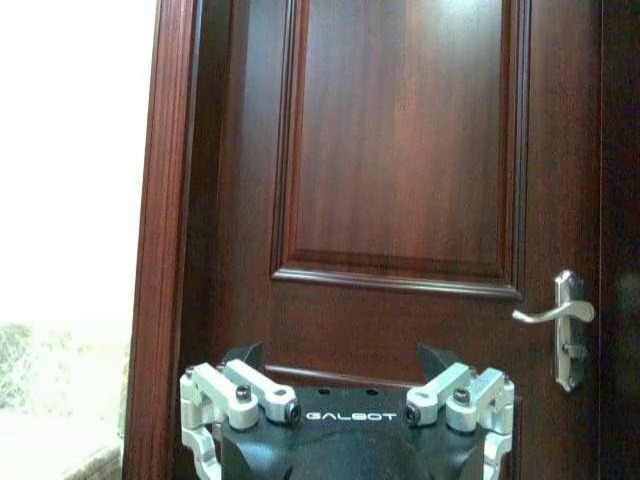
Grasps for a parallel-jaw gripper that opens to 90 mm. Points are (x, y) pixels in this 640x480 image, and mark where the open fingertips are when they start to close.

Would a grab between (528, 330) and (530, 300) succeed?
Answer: Yes

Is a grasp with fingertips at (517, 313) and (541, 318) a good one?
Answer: No

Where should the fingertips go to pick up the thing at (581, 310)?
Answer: [[543, 298], [545, 326]]

